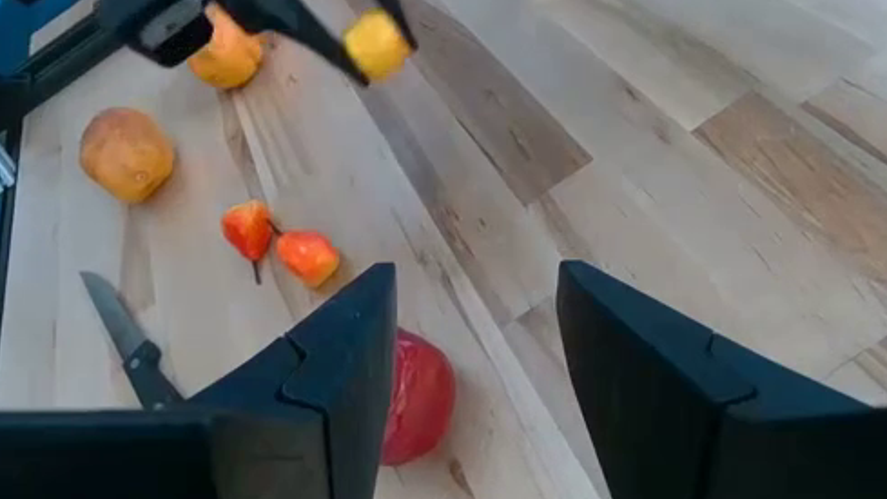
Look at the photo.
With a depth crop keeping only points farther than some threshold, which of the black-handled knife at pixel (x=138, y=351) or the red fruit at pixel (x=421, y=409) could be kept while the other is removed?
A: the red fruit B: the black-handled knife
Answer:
B: the black-handled knife
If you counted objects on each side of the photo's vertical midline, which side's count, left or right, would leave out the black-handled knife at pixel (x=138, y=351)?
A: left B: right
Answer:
B: right
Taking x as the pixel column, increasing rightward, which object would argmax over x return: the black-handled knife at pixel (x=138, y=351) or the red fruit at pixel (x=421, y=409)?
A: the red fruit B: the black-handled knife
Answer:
A: the red fruit
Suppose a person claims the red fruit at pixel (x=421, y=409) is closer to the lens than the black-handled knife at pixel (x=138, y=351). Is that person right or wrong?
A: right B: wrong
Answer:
A: right
